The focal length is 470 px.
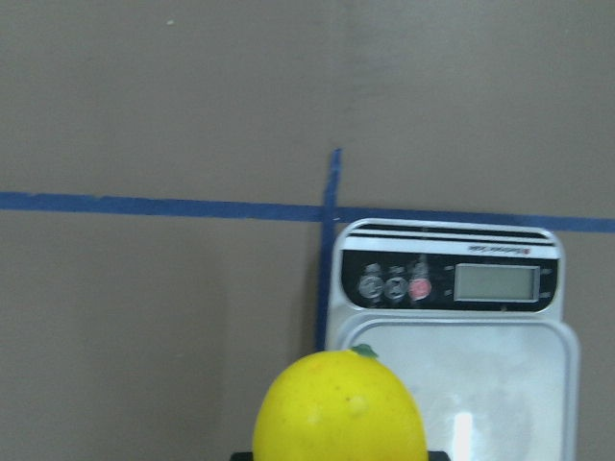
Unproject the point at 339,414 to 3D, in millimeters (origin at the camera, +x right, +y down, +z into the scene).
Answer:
(-3, 55, 141)

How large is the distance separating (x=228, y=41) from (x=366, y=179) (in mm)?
114

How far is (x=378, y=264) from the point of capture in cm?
26.8

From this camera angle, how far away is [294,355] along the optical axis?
11.03 inches

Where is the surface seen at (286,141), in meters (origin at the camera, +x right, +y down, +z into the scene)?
(-0.037, -0.053, 0.281)

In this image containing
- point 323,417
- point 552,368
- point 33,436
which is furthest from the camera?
point 552,368

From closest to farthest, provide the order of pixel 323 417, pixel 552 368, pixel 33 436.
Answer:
1. pixel 323 417
2. pixel 33 436
3. pixel 552 368

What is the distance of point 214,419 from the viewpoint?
0.271 metres

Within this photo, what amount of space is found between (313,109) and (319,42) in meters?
0.041

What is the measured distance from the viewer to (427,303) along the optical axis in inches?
10.72

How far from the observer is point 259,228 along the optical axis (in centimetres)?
27.7

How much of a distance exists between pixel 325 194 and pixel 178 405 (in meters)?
0.148

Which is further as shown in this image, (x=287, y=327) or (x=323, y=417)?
(x=287, y=327)

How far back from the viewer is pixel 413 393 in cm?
27.6

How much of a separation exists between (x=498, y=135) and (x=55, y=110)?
0.263 meters

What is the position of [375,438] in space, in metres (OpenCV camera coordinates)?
(0.008, 0.062, 0.139)

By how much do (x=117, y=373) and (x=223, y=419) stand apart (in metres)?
0.065

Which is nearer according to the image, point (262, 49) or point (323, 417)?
point (323, 417)

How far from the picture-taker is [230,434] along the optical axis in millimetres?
273

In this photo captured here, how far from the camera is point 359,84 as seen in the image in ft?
0.952

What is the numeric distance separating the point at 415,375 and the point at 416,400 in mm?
15

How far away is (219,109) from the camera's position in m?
0.273
